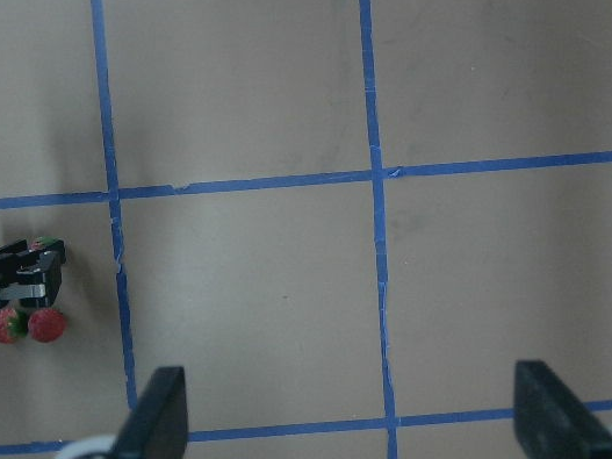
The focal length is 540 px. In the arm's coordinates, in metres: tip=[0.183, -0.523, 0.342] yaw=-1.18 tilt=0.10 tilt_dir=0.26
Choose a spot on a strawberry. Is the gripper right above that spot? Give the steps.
Strawberry: pixel (47, 322)
Spot straight below the gripper: (318, 242)
Error right in the image ≈ -0.245 m
Error up in the image ≈ -0.064 m
Image right, in the arm's axes = (cos(yaw), sin(yaw)) = (cos(-1.18), sin(-1.18)) = (0.381, -0.925)
Image up, in the arm's axes = (-sin(yaw), cos(yaw)) = (0.925, 0.381)
Move = error right × image right + error up × image up = -0.245 × (0.381, -0.925) + (-0.064) × (0.925, 0.381) = (-0.153, 0.202) m
Goal = tip + move = (0.183, -0.523) + (-0.153, 0.202) = (0.030, -0.321) m
Distance to move = √((-0.153)² + 0.202²) = 0.253 m
Lined up (within 0.02 m)? 0.253 ≥ 0.02, so no
